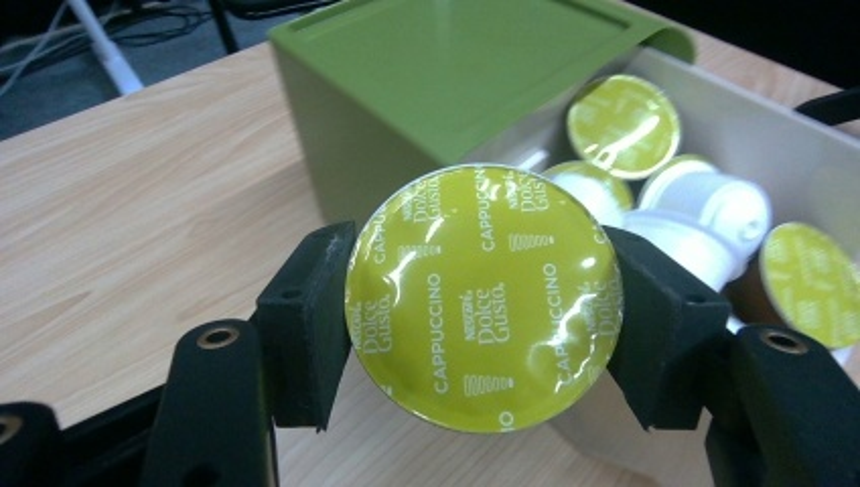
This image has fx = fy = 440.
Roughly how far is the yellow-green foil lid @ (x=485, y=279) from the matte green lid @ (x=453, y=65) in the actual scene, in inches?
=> 5.4in
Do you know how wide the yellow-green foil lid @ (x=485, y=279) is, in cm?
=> 4.8cm
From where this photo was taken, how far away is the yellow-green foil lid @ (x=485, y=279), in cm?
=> 7.6cm
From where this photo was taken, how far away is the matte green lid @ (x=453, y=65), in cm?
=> 18.7cm
